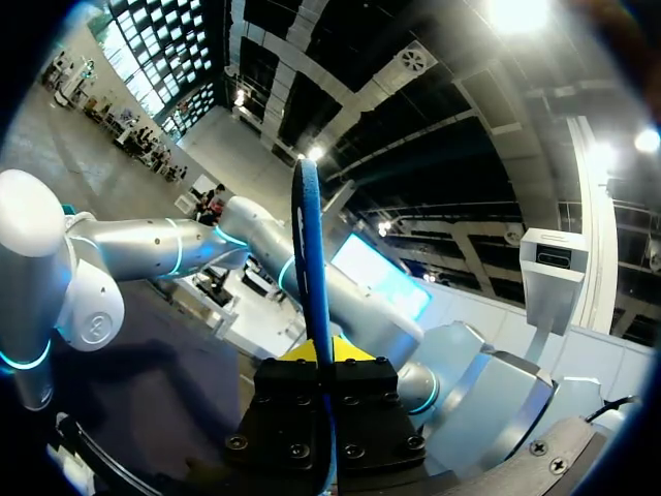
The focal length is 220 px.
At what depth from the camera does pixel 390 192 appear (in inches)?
258.08

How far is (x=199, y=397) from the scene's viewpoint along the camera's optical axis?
0.47 meters

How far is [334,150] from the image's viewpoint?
6.57 meters

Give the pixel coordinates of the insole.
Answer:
[309, 257]

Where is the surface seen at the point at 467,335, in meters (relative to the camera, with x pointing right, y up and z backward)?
(0.337, -0.199, -0.427)

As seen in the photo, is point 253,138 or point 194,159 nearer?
point 194,159

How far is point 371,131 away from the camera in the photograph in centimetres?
512.5

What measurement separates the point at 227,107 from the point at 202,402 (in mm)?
9827

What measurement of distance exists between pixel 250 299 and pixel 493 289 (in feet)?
25.36

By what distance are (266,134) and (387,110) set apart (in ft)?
17.08

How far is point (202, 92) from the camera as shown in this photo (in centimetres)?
571.0

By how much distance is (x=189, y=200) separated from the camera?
5818mm

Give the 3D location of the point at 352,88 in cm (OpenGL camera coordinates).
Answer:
(58.0, 397.4, -414.4)

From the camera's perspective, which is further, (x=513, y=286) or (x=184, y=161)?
(x=184, y=161)

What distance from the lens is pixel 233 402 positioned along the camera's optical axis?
1.847 ft

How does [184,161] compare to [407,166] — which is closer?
[407,166]

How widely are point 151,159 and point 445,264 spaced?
37.868 ft

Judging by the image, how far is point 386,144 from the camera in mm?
5159
